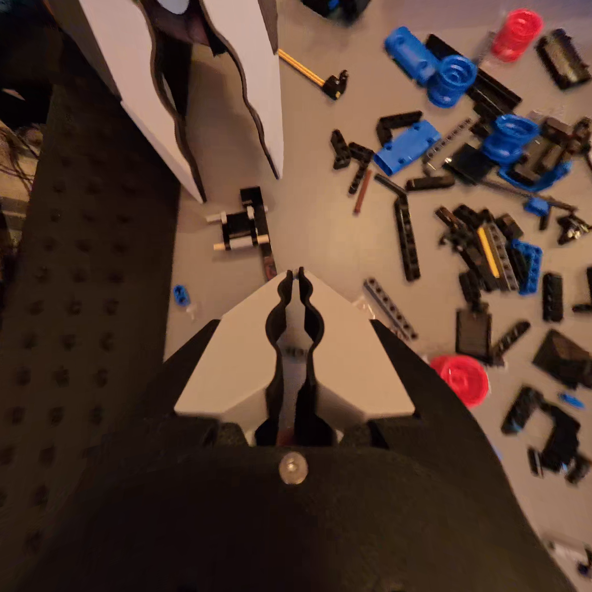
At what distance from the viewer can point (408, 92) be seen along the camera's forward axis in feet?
0.736

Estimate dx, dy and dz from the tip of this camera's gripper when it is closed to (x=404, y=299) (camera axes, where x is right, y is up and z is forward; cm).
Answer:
(8.2, -1.8, 3.6)

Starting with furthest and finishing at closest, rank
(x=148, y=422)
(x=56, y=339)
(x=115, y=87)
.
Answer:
(x=56, y=339)
(x=115, y=87)
(x=148, y=422)

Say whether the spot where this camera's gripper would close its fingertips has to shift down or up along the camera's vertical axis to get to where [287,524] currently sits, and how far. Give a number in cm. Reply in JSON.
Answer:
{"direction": "down", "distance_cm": 5.4}

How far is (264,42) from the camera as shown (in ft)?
0.421

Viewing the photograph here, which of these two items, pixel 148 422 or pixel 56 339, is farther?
pixel 56 339

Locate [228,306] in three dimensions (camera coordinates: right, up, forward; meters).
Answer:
(-0.050, -0.007, 0.184)

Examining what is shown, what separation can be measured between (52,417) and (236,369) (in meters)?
0.154

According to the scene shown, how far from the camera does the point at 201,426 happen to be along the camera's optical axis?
6.0 centimetres

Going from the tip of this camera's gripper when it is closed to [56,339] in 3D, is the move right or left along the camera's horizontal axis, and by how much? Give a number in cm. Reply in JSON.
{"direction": "left", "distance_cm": 15.1}

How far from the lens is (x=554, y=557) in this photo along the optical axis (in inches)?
6.20

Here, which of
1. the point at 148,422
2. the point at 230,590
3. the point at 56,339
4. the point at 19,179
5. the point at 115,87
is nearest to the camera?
the point at 230,590

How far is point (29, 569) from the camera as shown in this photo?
13.2cm

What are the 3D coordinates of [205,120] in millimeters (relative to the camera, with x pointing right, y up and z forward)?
(-77, 150, 213)

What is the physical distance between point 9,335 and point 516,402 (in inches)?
13.30

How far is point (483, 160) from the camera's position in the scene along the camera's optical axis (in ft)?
0.679

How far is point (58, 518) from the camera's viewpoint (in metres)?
0.137

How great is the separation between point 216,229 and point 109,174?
3.23 inches

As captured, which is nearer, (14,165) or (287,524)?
(287,524)

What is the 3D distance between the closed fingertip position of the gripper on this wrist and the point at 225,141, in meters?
0.142

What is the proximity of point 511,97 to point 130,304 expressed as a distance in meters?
0.349

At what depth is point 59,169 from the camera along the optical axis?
0.178m

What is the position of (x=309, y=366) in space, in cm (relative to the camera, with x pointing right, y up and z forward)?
(0.4, -2.2, 7.7)

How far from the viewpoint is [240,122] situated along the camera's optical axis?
0.213 meters

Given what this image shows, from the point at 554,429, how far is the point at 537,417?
0.044 feet

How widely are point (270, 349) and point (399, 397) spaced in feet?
0.132

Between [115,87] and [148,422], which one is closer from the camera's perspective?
[148,422]
